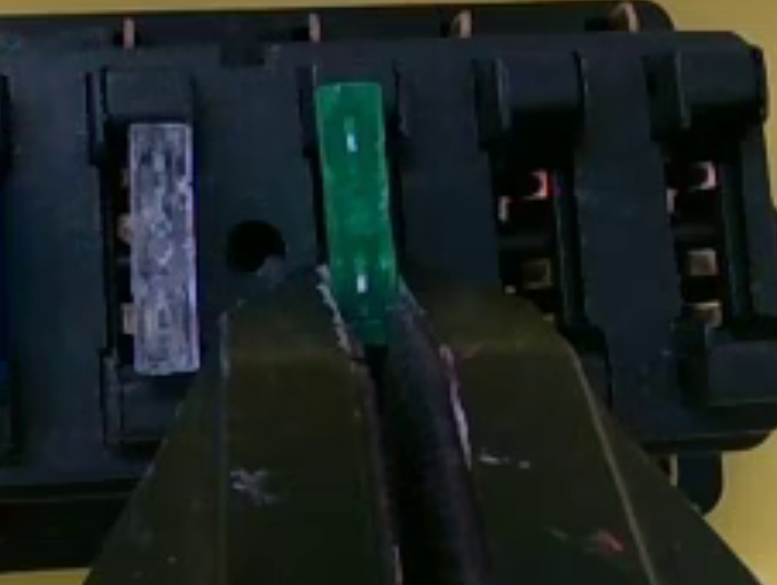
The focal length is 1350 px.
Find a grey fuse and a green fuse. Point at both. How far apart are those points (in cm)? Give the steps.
Grey fuse: at (163, 249), depth: about 10.4 cm
Green fuse: at (352, 201), depth: about 10.5 cm
Gap across the image: about 1.5 cm
Depth gap = 10.5 - 10.4 = 0.1 cm
Straight-line distance = sqrt(gap across the image^2 + depth gap^2) = sqrt(1.5^2 + 0.1^2) = 1.5 cm
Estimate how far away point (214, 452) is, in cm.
7.1
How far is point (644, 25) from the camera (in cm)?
12.8
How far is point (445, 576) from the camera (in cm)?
6.8
